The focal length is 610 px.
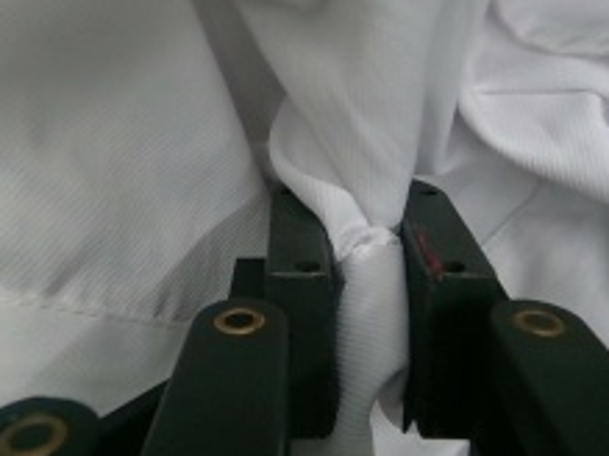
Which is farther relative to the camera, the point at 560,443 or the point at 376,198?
the point at 376,198

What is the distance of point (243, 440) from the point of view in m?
0.053

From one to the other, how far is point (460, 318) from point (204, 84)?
54mm

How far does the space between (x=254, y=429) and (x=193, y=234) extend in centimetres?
4.6

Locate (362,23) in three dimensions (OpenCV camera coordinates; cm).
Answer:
(0.8, -2.9, 8.4)

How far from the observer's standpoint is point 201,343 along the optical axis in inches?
2.57

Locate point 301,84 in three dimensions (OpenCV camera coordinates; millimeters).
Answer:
(0, -21, 88)

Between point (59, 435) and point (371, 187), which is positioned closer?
point (59, 435)

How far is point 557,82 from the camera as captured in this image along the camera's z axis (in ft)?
0.403

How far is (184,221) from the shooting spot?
0.309 feet

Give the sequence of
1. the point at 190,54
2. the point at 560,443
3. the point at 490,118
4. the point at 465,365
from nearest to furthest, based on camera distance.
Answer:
1. the point at 560,443
2. the point at 465,365
3. the point at 190,54
4. the point at 490,118

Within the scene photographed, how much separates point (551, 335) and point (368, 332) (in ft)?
0.079

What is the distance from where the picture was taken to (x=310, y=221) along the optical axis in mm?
89

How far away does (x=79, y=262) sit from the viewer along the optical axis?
8.6 cm

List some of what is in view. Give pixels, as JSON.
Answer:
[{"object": "white shirt fabric", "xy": [51, 184]}]

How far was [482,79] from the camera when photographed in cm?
12.1

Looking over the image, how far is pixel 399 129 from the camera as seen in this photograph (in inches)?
3.40
